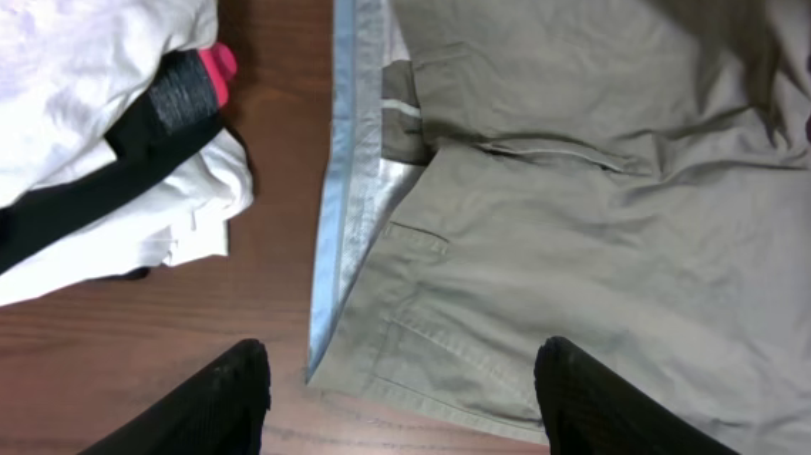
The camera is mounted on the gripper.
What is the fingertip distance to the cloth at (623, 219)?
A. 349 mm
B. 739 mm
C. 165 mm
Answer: A.
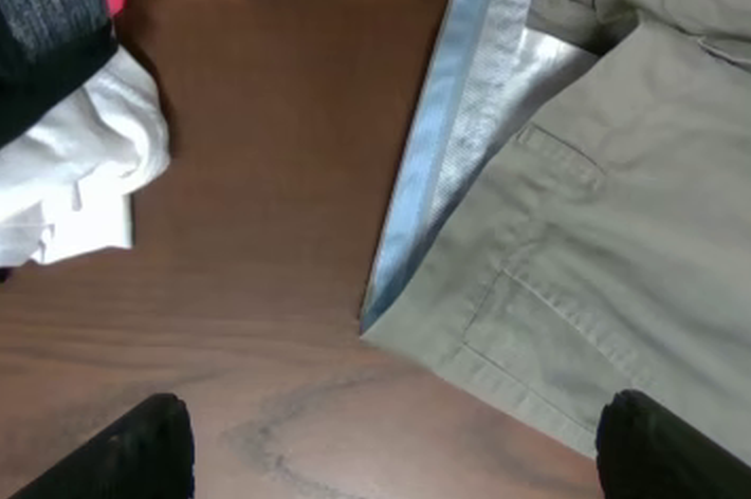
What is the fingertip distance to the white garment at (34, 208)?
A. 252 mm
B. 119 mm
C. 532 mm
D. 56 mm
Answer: A.
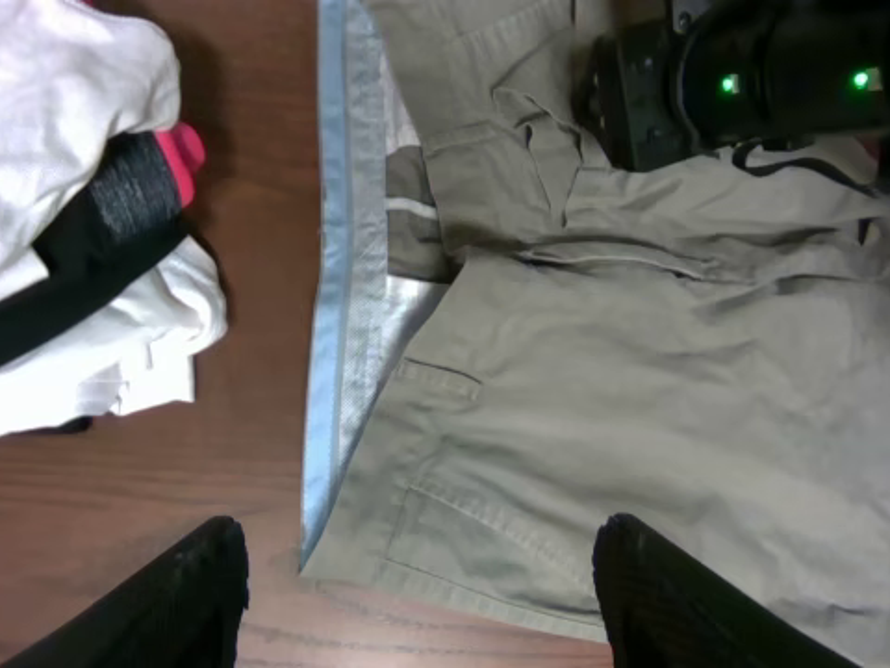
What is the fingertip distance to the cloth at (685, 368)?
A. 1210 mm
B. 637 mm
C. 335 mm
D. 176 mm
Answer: C.
